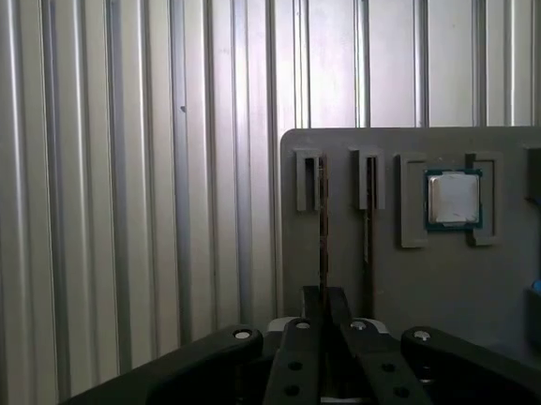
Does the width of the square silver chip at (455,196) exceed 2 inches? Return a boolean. false
